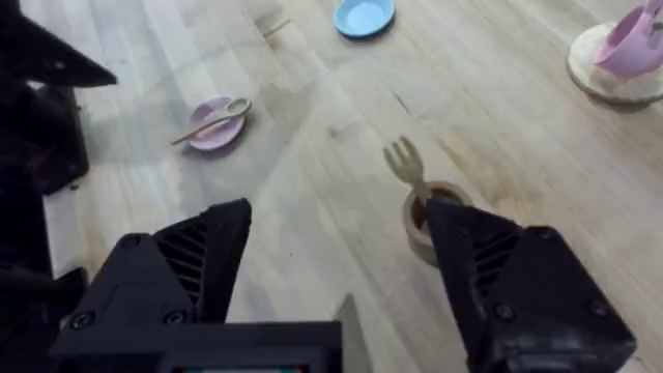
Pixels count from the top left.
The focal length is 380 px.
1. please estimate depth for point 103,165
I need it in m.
roughly 0.498 meters
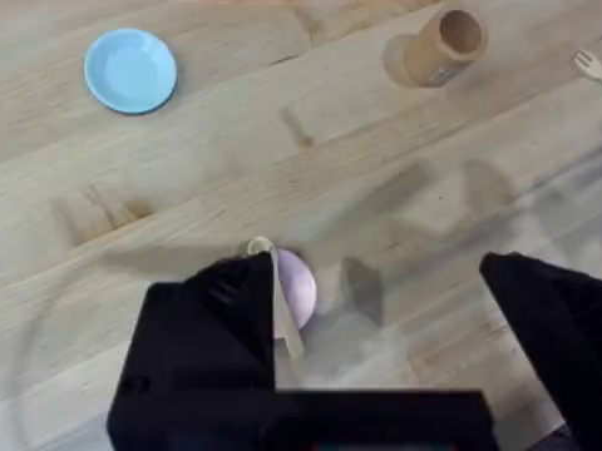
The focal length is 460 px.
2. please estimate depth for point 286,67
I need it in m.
roughly 0.451 meters
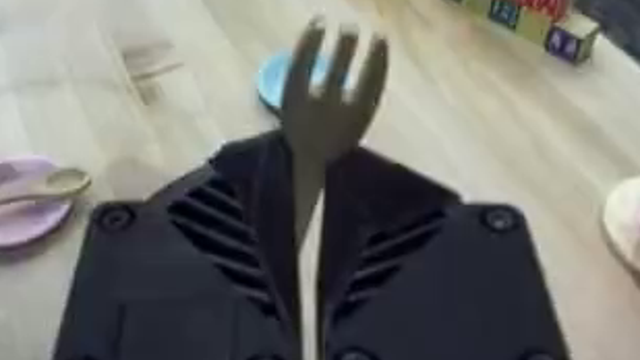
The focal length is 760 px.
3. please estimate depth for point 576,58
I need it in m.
roughly 0.641 meters
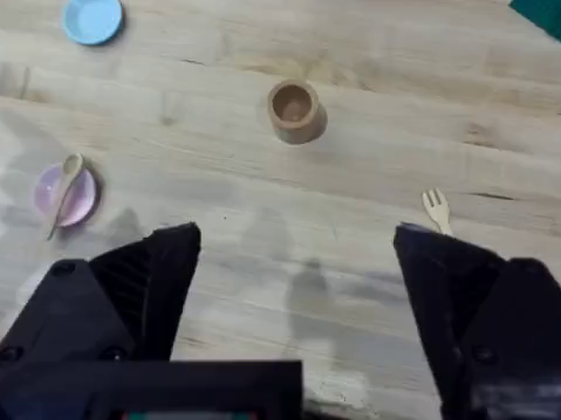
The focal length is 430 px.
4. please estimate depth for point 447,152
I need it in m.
roughly 0.505 meters
